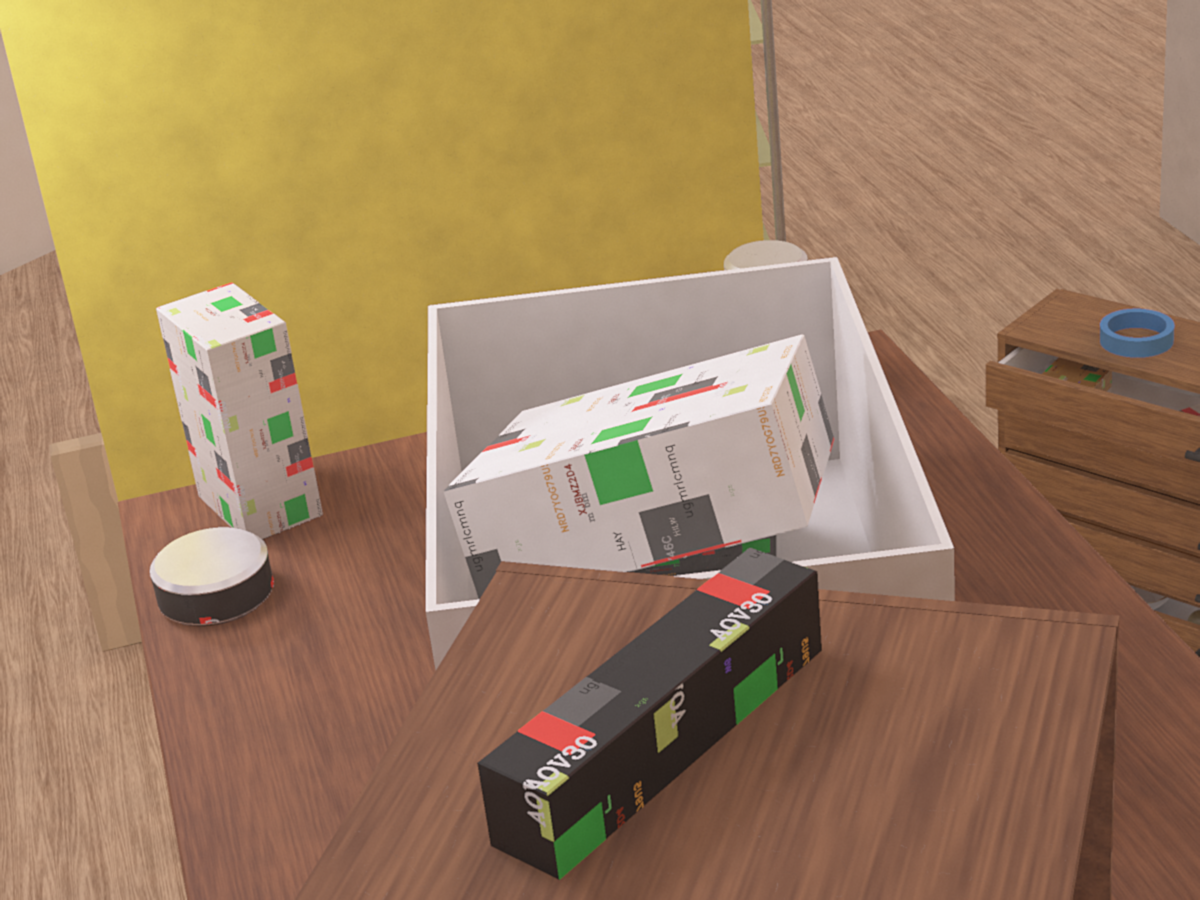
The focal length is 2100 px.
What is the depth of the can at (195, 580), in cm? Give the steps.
Real span: about 8.3 cm
Opposite edges: (154, 589), (269, 564)
Apparent span = sqrt((269 - 154)^2 + (589 - 564)^2) = 118 px
Depth = focal length * real span / apparent span = 2100 * 8.3 / 118 = 147.7 cm
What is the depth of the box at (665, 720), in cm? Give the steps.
Real span: about 5.8 cm
Opposite edges: (610, 658), (698, 758)
Apparent span = sqrt((698 - 610)^2 + (758 - 658)^2) = 133 px
Depth = focal length * real span / apparent span = 2100 * 5.8 / 133 = 91.6 cm
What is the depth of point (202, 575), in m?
1.495
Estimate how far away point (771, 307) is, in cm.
154.3
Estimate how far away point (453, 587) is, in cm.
135.0
